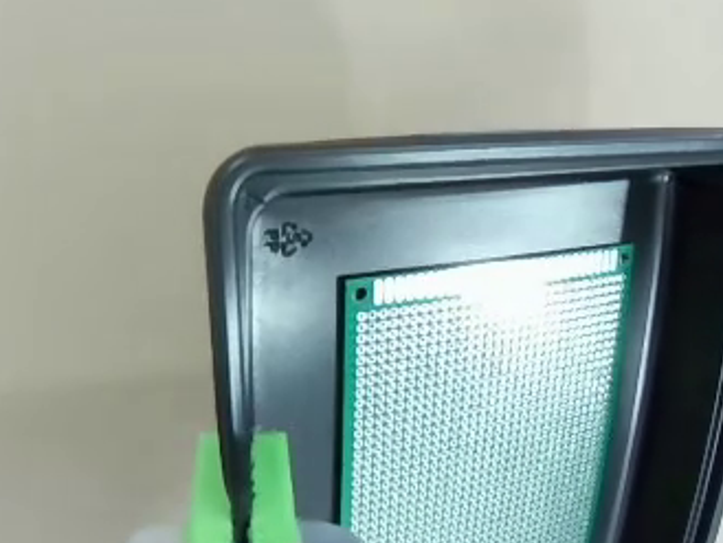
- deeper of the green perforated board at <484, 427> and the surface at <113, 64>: surface at <113, 64>
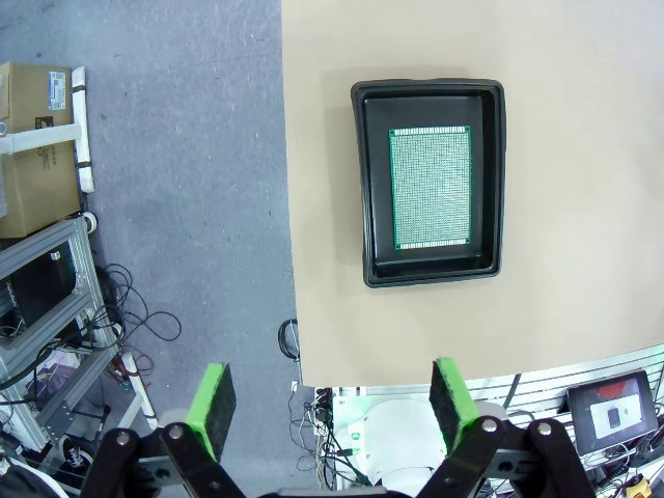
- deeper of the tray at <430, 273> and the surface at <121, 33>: surface at <121, 33>
